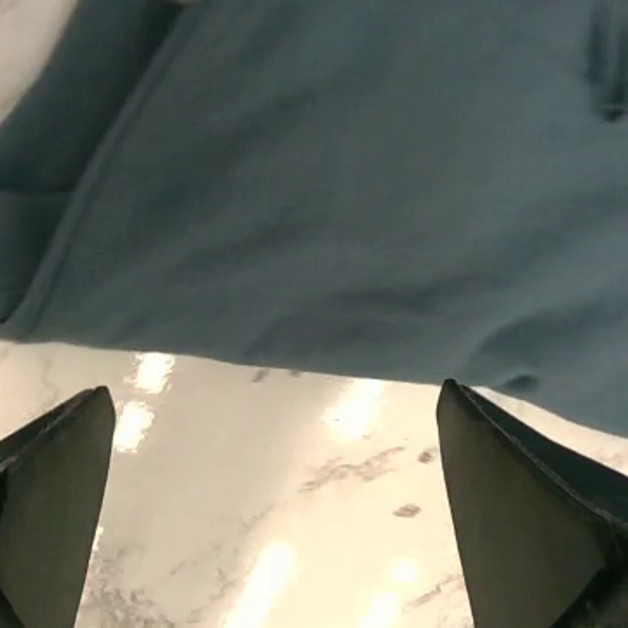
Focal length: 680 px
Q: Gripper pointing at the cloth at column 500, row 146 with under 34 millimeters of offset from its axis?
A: No.
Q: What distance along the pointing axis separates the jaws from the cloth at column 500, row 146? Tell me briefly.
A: 93 millimeters from the fingertips.
